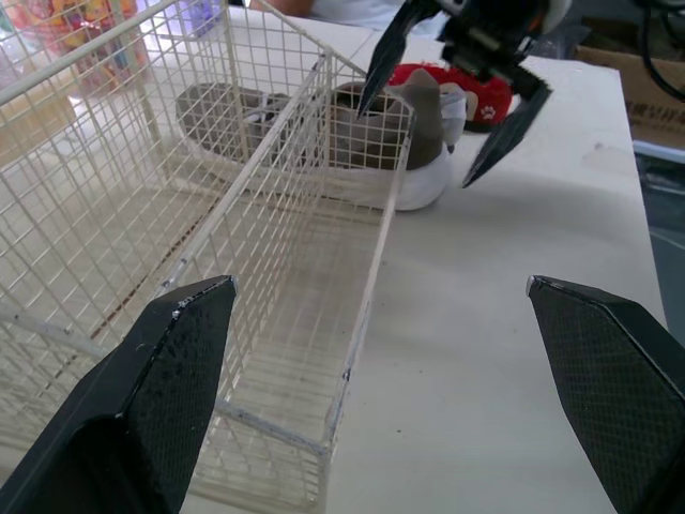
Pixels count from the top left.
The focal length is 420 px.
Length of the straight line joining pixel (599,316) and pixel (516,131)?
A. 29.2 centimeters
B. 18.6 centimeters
B.
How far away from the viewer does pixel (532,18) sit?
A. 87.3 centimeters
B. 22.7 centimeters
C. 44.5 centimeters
B.
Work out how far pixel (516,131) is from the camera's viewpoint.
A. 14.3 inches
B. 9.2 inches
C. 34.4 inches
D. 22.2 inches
B.
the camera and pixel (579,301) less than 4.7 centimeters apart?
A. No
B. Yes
A.
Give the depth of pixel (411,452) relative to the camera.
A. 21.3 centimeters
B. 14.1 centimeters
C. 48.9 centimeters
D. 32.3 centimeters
A.
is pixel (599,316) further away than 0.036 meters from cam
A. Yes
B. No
A.
